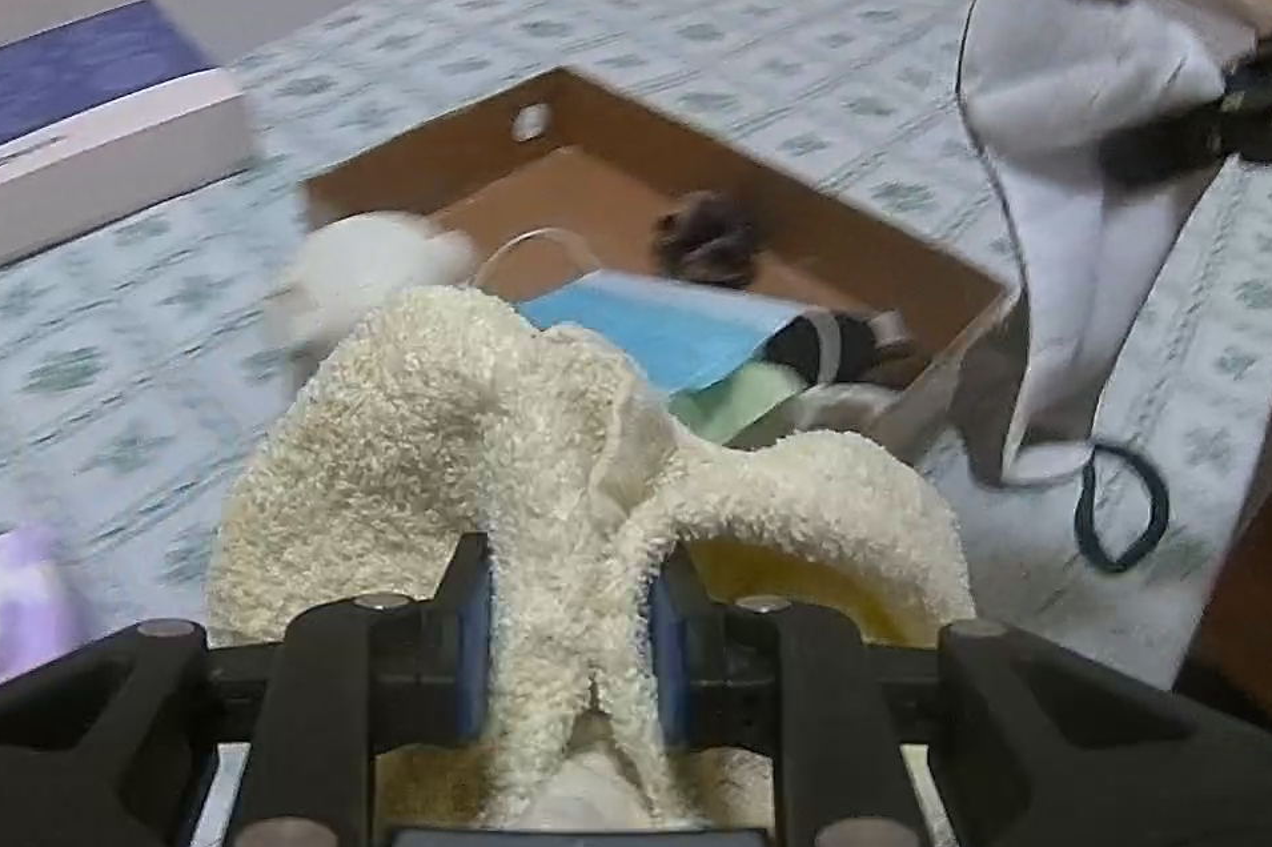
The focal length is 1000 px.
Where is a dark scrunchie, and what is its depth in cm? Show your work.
Pixel: (711, 243)
Endpoints: (654, 229), (762, 249)
Size in the image = √((762 − 654)² + (249 − 229)²) = 110 px
Real size ≈ 6.5 cm
Distance from the camera = focal length × real size / size in the image = 1000 × 6.5 / 110 = 59.1 cm
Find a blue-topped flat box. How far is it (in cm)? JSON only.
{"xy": [5, 143], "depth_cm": 59.9}
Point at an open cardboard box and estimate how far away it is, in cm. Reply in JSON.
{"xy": [926, 264], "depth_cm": 51.6}
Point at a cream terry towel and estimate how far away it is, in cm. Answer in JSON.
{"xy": [524, 436], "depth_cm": 13.5}
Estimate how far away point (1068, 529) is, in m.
0.437
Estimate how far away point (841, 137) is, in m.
0.727
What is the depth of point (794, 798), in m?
0.065
